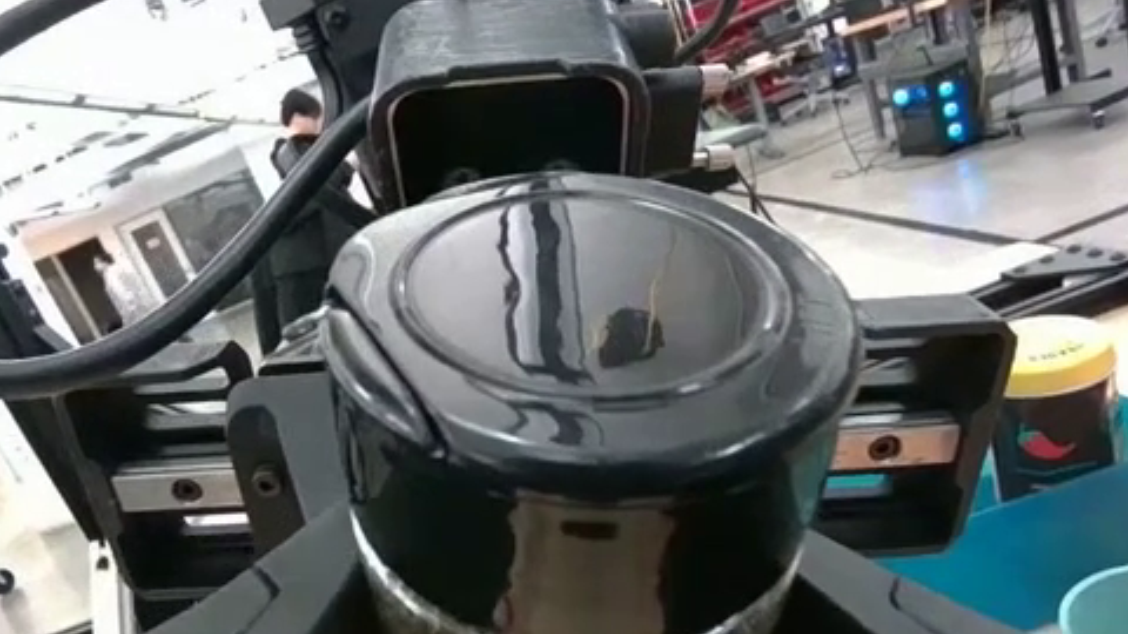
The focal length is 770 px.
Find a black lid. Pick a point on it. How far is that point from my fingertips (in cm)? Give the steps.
Where the fingertips would meet: pixel (554, 510), depth: about 10.9 cm
Black lid: pixel (591, 336), depth: about 5.9 cm
Ahead = object depth - fingertip depth = 5.9 - 10.9 = -5.0 cm
Right of the fingertips: about -0.2 cm
Down from the fingertips: about -2.2 cm
Straight-line distance = sqrt(ahead^2 + right^2 + down^2) = sqrt((-5.0)^2 + (-0.2)^2 + (-2.2)^2) = 5.5 cm
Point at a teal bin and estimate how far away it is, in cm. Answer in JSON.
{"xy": [1103, 524], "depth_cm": 29.4}
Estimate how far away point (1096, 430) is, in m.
0.290
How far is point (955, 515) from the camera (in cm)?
15.8
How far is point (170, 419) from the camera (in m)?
0.159
